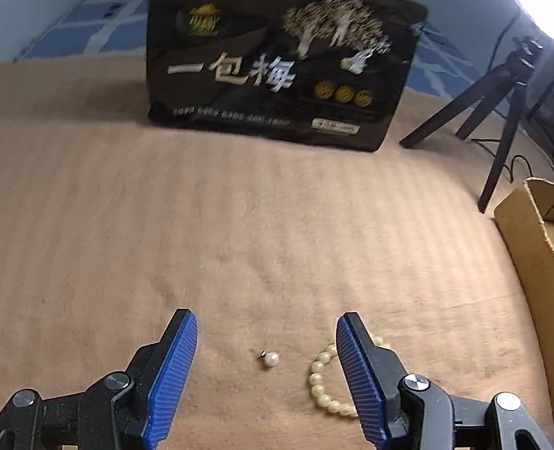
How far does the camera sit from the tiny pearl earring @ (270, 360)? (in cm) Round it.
Around 19 cm

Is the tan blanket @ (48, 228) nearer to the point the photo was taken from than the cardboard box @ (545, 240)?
Yes

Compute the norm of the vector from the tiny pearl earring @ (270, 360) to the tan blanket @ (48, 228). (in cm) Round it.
Around 19 cm

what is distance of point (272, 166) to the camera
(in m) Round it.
Around 0.29 m

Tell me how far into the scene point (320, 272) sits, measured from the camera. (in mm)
Around 236 mm

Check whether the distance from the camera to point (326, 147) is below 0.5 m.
Yes

